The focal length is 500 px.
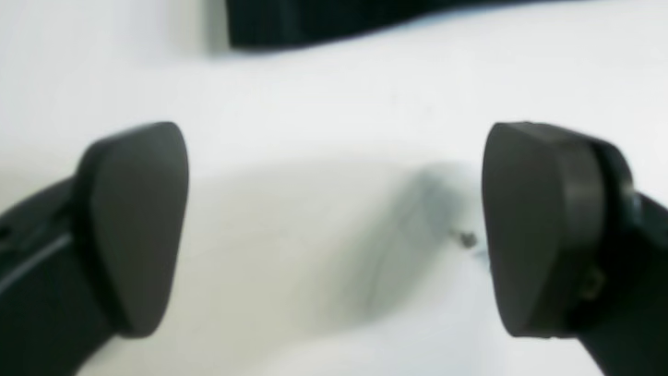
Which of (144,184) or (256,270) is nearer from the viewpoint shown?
(144,184)

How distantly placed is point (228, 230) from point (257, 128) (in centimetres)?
2.8

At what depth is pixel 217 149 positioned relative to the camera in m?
0.136

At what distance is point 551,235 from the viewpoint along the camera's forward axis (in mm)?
71

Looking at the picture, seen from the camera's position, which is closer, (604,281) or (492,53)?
(604,281)

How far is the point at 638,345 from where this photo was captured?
0.069m

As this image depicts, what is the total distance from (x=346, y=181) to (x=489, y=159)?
0.138 feet

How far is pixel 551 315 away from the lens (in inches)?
3.02

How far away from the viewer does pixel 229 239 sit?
0.130m

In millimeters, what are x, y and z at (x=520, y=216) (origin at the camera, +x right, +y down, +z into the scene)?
(31, 5, 82)

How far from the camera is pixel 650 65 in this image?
0.126 m

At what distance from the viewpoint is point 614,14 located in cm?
12.9

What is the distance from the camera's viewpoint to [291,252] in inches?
5.01

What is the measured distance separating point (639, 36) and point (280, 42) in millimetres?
95

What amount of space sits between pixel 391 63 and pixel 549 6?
1.76 inches

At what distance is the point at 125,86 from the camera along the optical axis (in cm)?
14.4

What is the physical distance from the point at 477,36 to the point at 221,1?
0.239 feet

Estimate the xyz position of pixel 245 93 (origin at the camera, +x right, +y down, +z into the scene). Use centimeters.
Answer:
(-2.4, -2.6, 13.8)

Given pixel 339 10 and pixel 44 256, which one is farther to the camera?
pixel 339 10

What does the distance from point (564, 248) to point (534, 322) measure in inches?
0.62

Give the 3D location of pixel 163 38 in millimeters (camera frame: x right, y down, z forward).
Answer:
(-49, -43, 145)
